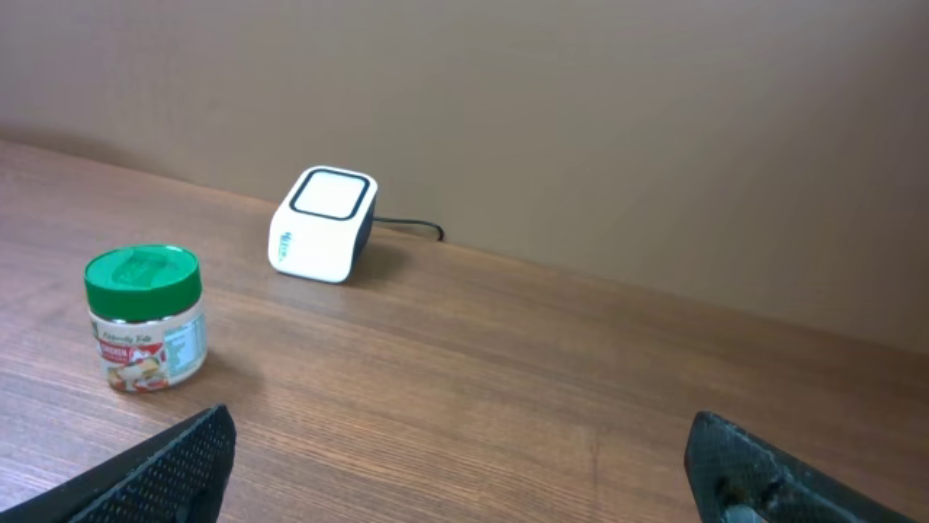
In the left-right direction, the small container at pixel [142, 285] is displaced from the claw by 8 inches to the left.
Looking down the gripper's axis, the fingertips are behind the small container by 7 inches.
